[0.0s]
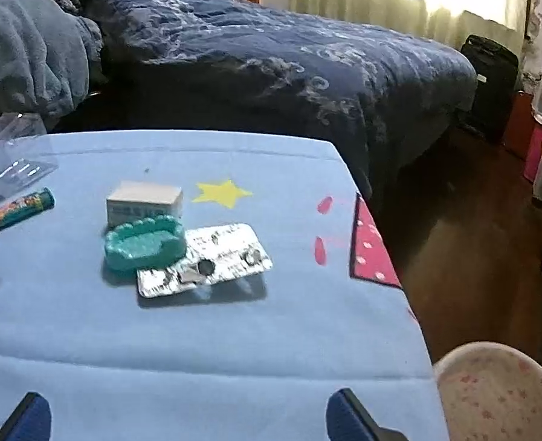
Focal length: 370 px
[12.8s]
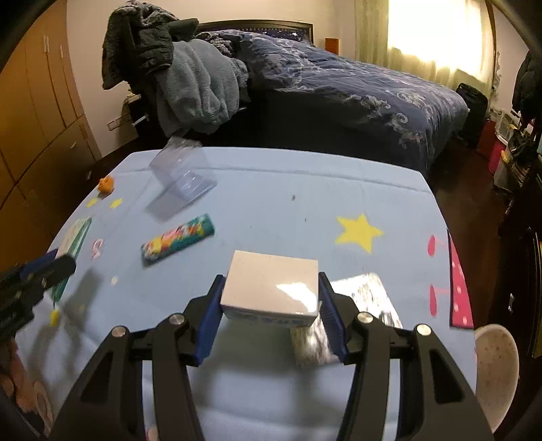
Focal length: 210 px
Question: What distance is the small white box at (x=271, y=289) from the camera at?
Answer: In this image, the depth of the small white box at (x=271, y=289) is roughly 10.3 cm.

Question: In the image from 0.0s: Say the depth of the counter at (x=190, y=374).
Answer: The z-distance from the camera to the counter at (x=190, y=374) is 16.7 cm.

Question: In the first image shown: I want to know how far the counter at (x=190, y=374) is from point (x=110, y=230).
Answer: Going straight from the counter at (x=190, y=374) to point (x=110, y=230) covers 13.7 cm.

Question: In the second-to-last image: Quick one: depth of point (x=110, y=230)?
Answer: From where the picture was taken, point (x=110, y=230) is about 25.5 cm away.

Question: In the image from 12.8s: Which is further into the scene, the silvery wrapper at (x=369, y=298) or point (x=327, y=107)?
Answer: When the silvery wrapper at (x=369, y=298) and point (x=327, y=107) are compared by camera distance, the farther is point (x=327, y=107).

